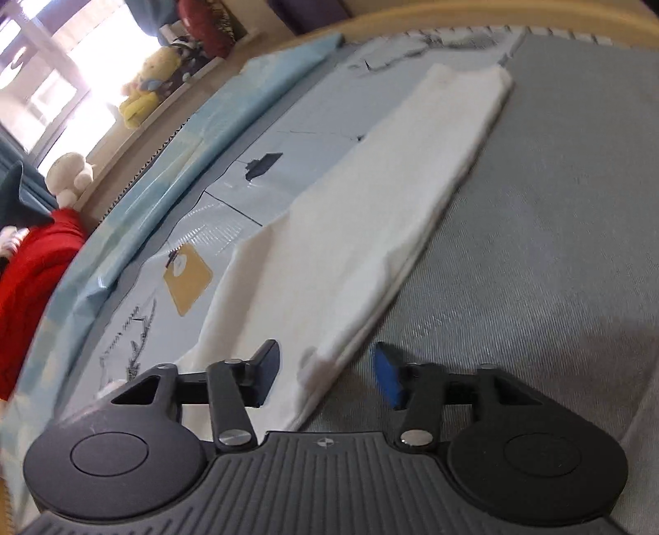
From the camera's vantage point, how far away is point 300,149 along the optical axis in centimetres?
35.7

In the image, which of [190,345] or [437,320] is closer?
[437,320]

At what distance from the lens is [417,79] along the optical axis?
314 millimetres

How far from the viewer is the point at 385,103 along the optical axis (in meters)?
0.316

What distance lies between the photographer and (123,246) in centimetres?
51.3

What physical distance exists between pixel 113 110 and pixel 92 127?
0.179m

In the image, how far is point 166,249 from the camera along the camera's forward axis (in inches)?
16.52

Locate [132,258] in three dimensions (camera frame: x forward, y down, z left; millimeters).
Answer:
(498, -33, 360)

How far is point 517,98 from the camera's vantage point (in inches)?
8.34

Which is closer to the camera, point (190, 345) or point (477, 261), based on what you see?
point (477, 261)

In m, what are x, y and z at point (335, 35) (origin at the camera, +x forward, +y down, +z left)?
(0.543, -0.543, -0.024)

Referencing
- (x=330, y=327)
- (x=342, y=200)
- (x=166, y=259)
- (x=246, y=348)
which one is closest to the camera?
(x=330, y=327)

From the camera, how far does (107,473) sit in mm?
38

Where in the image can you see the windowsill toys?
(144, 89)

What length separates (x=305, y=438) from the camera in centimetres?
5.8

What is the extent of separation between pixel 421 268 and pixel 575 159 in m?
0.143

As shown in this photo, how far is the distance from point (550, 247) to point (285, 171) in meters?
0.285

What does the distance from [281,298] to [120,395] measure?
16.5cm
